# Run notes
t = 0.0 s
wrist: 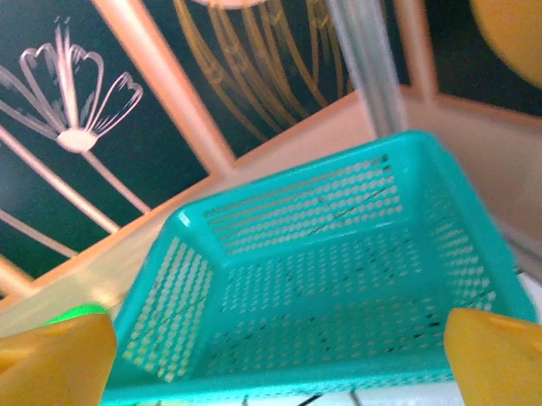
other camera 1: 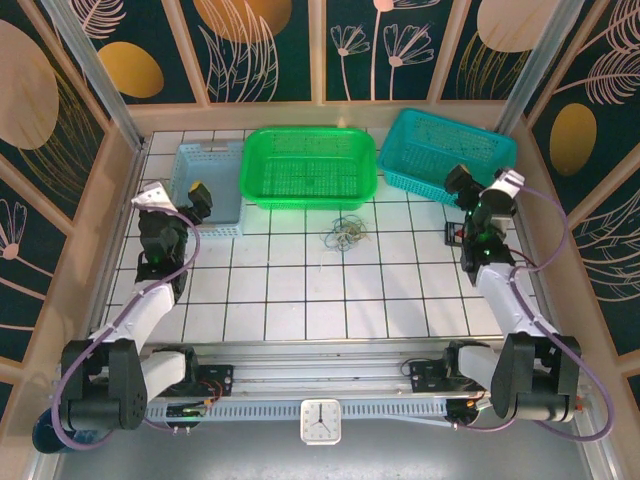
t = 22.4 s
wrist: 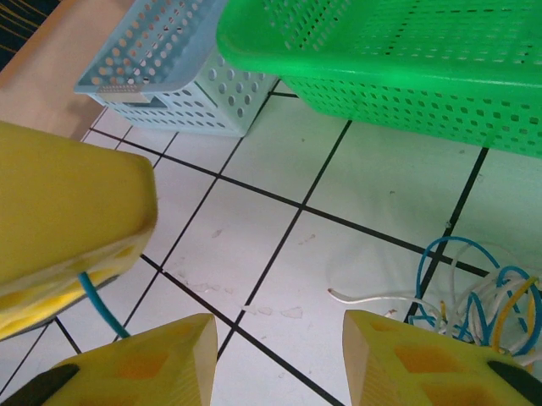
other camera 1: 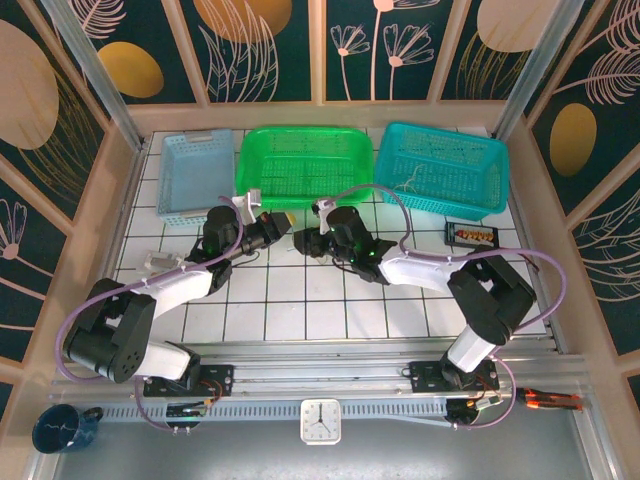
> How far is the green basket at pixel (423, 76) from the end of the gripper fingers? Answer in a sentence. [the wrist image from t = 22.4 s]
The green basket at pixel (423, 76) is 0.115 meters away.
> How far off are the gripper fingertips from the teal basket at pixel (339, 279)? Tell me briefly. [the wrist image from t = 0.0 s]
roughly 0.309 meters
